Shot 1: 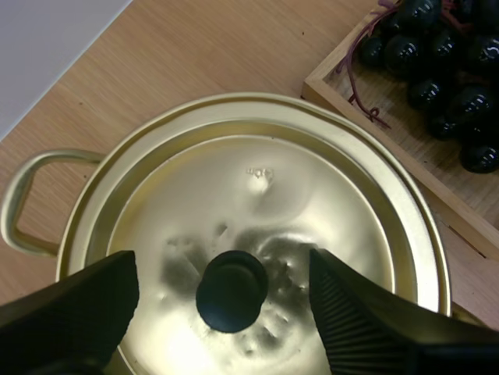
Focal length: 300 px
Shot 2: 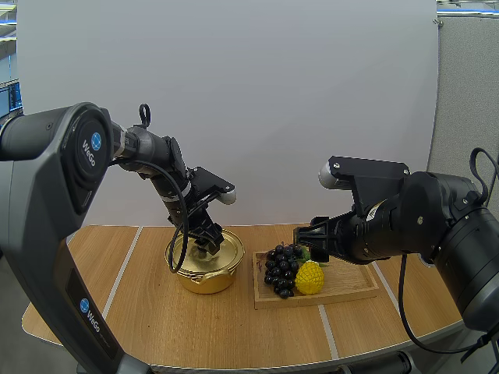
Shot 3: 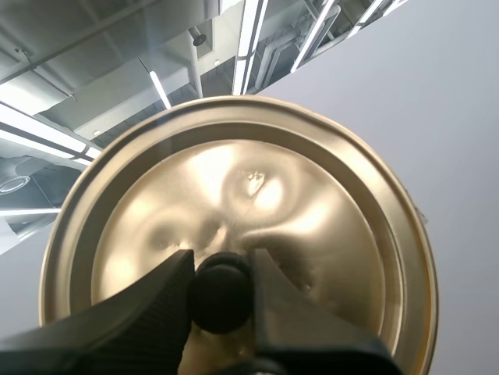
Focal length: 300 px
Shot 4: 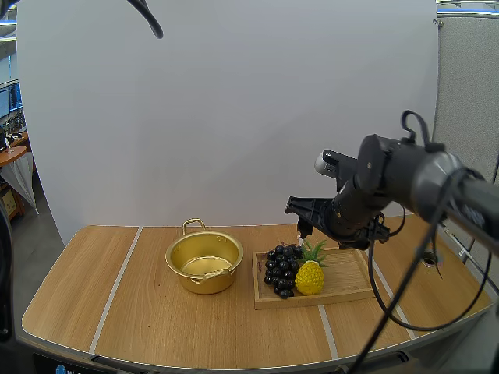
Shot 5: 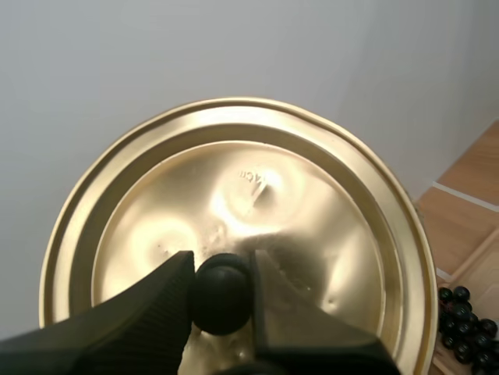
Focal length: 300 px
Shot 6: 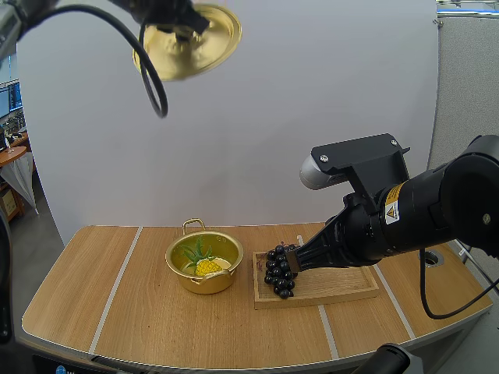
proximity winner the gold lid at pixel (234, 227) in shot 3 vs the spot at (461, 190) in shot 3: The gold lid at pixel (234, 227) in shot 3
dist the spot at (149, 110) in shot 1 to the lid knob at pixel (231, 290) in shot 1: 6.4 inches
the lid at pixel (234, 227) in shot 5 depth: 5.5 inches
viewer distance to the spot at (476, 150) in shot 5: 25.5 inches
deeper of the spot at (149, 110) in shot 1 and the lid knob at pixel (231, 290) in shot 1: The spot at (149, 110) in shot 1
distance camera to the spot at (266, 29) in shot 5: 12.5 inches
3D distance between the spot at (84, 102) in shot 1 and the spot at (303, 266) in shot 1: 8.0 inches
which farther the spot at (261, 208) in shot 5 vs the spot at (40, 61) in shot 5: The spot at (40, 61) in shot 5
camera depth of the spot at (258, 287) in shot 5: 3.5 inches
